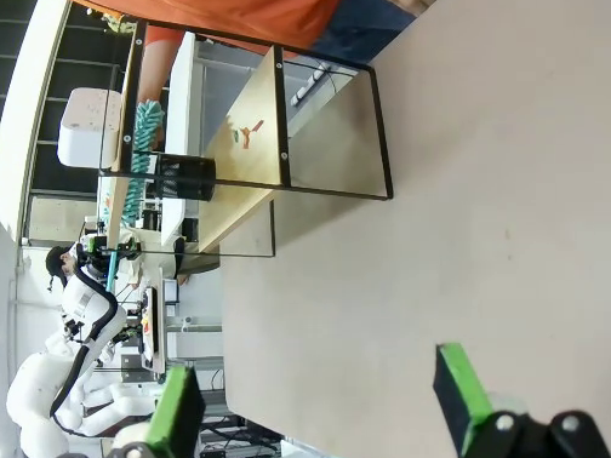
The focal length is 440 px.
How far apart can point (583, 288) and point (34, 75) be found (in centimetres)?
672.6

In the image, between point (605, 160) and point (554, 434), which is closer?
point (554, 434)

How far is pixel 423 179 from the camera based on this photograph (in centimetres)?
51.2

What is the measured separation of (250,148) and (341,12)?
0.319m

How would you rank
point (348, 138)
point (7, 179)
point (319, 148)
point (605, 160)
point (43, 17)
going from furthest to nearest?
point (43, 17) > point (7, 179) > point (319, 148) > point (348, 138) > point (605, 160)

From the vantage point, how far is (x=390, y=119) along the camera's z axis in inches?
22.61

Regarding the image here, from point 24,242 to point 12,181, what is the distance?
2.759 feet

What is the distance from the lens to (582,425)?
0.080 m

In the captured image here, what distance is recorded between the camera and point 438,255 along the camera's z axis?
0.482m

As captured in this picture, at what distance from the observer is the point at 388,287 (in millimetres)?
563

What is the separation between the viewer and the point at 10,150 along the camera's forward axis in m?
4.823

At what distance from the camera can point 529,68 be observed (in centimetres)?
36.9

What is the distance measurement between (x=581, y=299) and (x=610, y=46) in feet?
0.725

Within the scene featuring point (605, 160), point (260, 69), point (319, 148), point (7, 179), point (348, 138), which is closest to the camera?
point (605, 160)

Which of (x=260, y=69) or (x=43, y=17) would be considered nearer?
(x=260, y=69)

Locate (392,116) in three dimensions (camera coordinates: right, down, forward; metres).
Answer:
(0.118, -0.153, 0.571)

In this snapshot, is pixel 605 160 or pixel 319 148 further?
pixel 319 148

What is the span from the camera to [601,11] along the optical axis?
0.286 m

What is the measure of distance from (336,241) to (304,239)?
0.364 ft

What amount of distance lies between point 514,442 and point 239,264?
3.468 ft

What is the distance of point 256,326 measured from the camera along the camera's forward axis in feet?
3.255

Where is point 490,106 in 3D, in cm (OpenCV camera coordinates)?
(19.5, -13.0, 41.7)

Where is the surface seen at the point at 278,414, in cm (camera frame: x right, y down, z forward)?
(-5.7, 39.2, 85.8)
